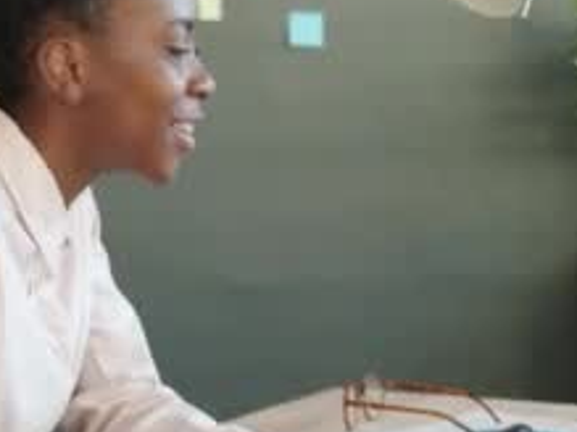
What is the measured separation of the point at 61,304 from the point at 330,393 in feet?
2.36

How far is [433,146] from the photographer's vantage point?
4.70 metres

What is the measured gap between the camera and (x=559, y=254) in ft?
15.6

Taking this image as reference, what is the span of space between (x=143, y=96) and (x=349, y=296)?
2.99m

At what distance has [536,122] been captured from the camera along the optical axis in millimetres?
4713

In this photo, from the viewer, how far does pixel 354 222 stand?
469 cm

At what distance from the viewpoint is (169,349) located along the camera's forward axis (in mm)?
4609

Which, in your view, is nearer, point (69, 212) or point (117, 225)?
point (69, 212)

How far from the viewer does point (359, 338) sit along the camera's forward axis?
4.71m

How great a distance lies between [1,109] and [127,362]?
0.31 meters

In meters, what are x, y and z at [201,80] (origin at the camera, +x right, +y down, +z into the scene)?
(-0.08, -0.12, 1.77)

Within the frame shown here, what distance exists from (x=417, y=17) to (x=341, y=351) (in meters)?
0.81

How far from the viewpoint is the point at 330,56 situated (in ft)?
15.2

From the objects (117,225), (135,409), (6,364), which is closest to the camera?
(6,364)

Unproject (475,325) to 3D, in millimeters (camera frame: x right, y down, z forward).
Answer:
(446, 261, 4755)

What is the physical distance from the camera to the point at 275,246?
15.3ft

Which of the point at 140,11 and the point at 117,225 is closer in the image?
the point at 140,11

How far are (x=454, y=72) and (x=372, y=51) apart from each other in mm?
201

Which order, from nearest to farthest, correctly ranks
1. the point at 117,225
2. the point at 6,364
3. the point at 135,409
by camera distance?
the point at 6,364, the point at 135,409, the point at 117,225

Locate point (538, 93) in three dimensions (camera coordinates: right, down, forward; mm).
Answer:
(593, -291, 4704)

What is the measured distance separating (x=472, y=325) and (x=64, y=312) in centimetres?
311

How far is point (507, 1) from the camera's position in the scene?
2.06 metres
